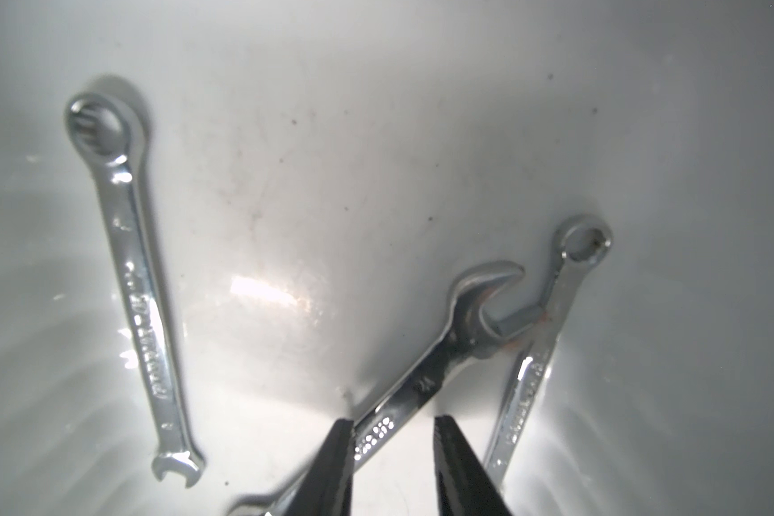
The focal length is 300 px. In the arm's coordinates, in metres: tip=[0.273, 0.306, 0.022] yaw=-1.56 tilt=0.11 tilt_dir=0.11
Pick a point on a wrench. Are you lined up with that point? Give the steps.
Wrench: pixel (427, 375)
Where the gripper would land: (387, 414)
Error right in the picture ≈ 0.012 m
Error up in the picture ≈ 0.014 m
Picture right, in the arm's axes = (cos(yaw), sin(yaw)) = (cos(-1.56), sin(-1.56)) = (0.011, -1.000)
Picture up, in the arm's axes = (-sin(yaw), cos(yaw)) = (1.000, 0.011)
Move = error right × picture right + error up × picture up = 0.012 × (0.011, -1.000) + 0.014 × (1.000, 0.011) = (0.014, -0.012) m
Target = tip + move = (0.273, 0.306) + (0.014, -0.012) = (0.287, 0.294) m
Length of the move = √(0.014² + (-0.012)²) = 0.018 m
Lined up (within 0.02 m)? 0.018 < 0.02, so yes
